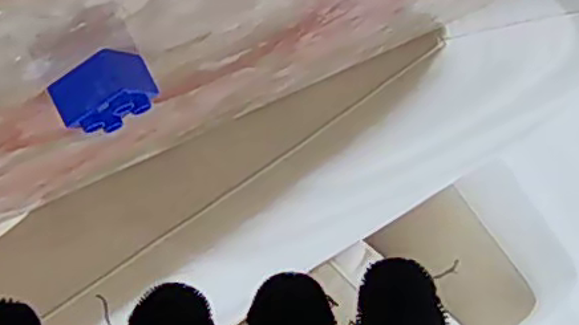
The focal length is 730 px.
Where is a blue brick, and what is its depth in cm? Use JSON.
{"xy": [110, 89], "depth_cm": 28.9}
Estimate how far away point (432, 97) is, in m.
0.598
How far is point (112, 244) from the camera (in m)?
0.487
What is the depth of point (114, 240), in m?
0.490
